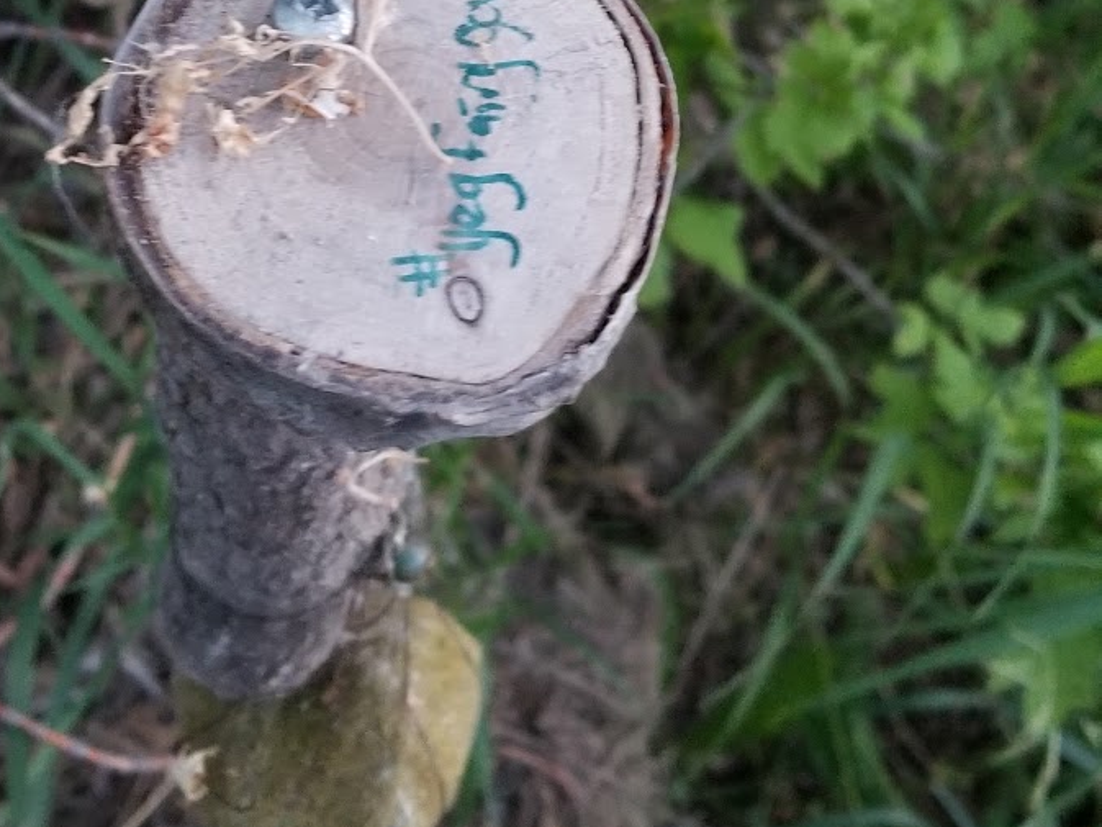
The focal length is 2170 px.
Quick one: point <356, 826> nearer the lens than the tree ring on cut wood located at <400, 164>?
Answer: Nope.
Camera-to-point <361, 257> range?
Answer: 0.284 metres.
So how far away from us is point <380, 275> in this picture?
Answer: 0.282 metres.
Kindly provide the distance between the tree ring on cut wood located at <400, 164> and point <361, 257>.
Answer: 0.015 metres.
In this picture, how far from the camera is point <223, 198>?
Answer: 0.286 metres.
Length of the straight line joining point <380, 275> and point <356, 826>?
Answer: 0.166 metres.
